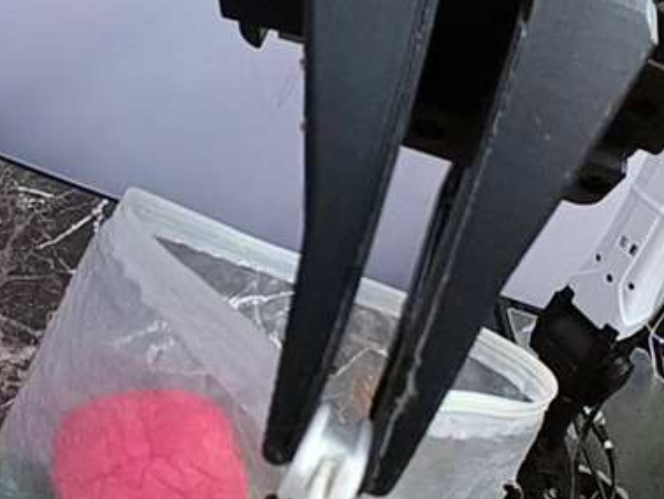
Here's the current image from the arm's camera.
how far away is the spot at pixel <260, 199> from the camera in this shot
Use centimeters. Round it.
67 cm

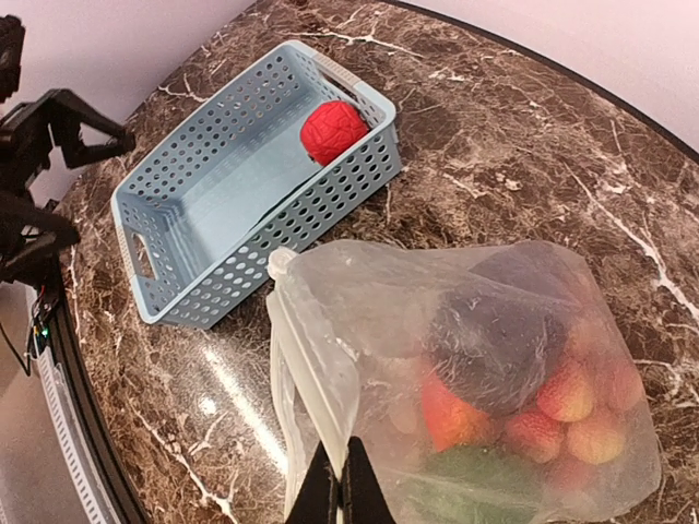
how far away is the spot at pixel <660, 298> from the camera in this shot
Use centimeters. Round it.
24 cm

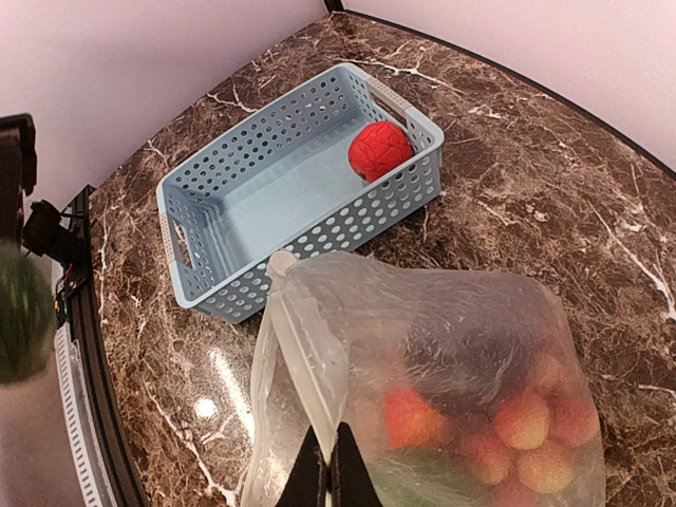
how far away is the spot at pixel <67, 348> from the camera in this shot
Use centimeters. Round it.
47 cm

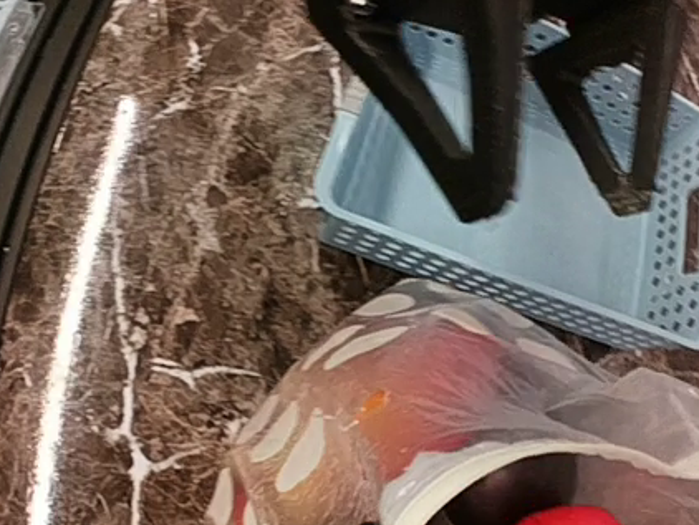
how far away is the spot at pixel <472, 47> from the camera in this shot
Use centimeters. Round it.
11 cm

